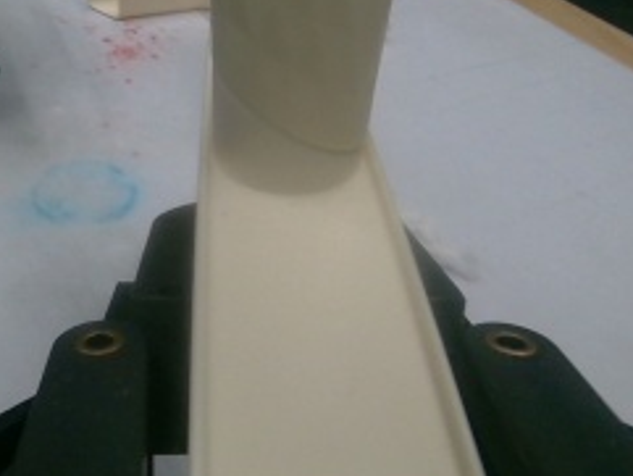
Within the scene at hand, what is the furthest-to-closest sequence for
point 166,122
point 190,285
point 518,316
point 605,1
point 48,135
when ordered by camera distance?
1. point 605,1
2. point 166,122
3. point 48,135
4. point 518,316
5. point 190,285

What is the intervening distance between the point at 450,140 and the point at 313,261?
0.271 metres

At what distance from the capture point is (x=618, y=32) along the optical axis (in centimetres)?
54.0

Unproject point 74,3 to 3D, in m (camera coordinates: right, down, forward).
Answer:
(-0.168, -0.164, 0.376)

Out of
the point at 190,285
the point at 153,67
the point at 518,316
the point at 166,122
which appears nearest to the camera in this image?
the point at 190,285

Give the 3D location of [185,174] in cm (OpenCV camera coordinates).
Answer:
(-6.5, -3.1, 27.7)

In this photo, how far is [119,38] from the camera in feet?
1.167

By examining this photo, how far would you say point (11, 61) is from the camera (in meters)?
0.317

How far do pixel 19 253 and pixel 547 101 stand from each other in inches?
13.00

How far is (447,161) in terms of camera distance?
0.325m

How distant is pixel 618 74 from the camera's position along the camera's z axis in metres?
0.435

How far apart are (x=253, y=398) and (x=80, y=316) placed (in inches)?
6.48

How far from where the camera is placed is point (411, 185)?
0.997 feet

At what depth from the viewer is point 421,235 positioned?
0.914 feet

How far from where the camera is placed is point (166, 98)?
0.318m

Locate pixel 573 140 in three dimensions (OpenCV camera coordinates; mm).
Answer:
(149, -57, 363)

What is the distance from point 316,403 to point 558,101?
1.224 ft

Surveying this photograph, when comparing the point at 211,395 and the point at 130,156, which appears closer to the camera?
the point at 211,395

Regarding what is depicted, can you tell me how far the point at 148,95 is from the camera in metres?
0.318

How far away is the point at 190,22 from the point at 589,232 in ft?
0.906

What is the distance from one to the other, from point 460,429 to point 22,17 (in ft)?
1.288

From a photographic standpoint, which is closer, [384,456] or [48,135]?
[384,456]

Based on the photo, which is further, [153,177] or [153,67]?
[153,67]
